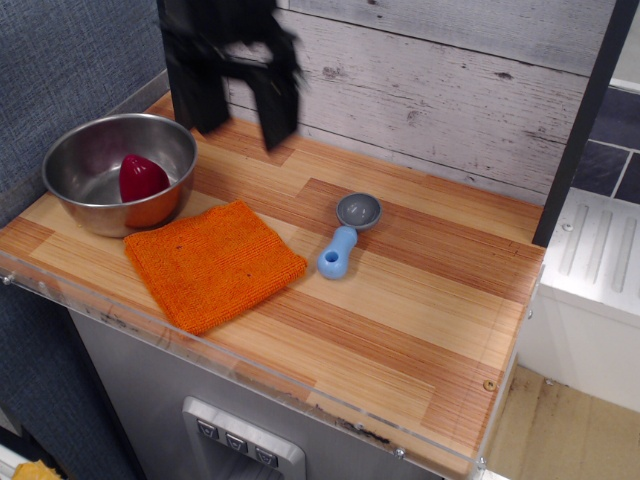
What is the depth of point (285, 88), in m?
0.33
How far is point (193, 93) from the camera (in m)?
0.37
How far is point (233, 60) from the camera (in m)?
0.36
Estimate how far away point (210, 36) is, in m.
0.34
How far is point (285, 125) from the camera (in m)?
0.36
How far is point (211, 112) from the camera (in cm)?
39.0
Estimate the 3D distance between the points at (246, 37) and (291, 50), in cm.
2.9
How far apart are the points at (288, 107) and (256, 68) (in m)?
0.03
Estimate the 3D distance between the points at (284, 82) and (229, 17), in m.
0.04
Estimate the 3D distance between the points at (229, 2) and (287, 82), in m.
0.05
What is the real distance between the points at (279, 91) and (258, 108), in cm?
1.7
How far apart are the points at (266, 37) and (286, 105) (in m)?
0.04
